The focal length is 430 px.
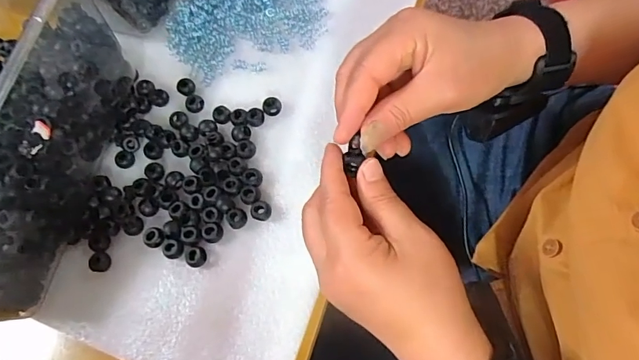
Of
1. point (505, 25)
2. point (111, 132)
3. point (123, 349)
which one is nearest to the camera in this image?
point (505, 25)

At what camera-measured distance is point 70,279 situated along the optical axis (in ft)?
1.265

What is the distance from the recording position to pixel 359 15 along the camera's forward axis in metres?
0.447

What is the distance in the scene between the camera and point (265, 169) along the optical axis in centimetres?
39.7

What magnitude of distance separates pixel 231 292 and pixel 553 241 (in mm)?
245

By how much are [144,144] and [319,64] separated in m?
0.186

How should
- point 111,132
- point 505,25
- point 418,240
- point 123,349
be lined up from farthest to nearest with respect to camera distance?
point 111,132
point 123,349
point 505,25
point 418,240

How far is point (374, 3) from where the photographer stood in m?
0.450

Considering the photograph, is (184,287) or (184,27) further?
(184,27)

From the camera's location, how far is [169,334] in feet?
1.165

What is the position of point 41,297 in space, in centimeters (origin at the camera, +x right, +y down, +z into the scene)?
(-23.6, 10.0, 36.8)

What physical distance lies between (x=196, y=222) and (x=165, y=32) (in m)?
0.218

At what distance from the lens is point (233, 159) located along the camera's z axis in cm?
39.3

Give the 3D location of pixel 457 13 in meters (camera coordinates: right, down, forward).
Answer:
(0.318, -0.384, 1.001)

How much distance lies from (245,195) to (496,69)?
0.731 feet

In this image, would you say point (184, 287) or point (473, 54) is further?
point (184, 287)

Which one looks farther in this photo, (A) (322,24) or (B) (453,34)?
(A) (322,24)

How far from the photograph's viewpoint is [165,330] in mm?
357

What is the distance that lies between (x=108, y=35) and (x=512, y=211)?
1.286 feet

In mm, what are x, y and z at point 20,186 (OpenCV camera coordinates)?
(-227, 5, 329)

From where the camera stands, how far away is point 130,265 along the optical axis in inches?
15.09

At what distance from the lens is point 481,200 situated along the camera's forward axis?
1.443 ft

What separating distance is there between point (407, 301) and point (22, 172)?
11.85 inches
